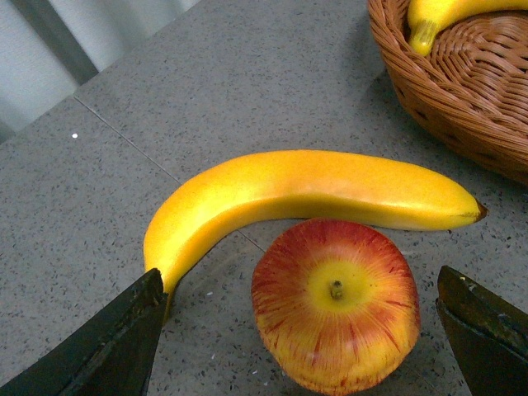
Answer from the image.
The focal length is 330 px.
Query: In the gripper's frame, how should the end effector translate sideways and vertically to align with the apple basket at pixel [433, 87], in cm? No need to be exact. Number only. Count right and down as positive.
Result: +8, -4
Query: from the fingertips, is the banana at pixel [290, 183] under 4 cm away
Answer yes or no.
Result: No.
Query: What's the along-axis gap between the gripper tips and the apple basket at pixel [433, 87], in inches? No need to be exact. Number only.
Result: 4
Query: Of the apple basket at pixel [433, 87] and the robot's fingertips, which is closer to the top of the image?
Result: The apple basket at pixel [433, 87].
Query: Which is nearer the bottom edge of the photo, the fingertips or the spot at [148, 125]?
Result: The fingertips.
